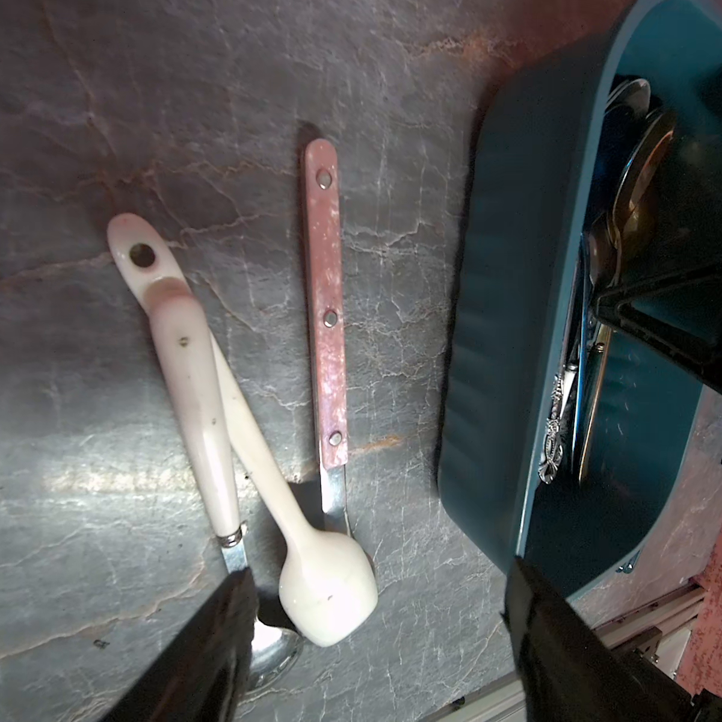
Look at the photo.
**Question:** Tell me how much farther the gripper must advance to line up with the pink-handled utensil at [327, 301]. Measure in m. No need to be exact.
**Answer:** 0.08 metres

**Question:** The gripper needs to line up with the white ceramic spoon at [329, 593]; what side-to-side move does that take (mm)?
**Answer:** Left: 22 millimetres

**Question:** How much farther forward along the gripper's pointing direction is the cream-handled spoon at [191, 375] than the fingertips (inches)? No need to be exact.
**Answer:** 2 inches

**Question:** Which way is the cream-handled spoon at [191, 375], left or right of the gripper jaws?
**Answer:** Left

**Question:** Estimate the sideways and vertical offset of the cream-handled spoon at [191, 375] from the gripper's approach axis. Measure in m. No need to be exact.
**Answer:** Left: 0.06 metres and up: 0.03 metres

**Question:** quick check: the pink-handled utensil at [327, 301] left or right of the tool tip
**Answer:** Left

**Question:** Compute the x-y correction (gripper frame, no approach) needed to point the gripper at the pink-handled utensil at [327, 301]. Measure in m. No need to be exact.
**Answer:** Left: 0.02 metres and up: 0.04 metres

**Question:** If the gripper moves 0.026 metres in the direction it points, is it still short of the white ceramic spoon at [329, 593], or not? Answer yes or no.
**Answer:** Yes

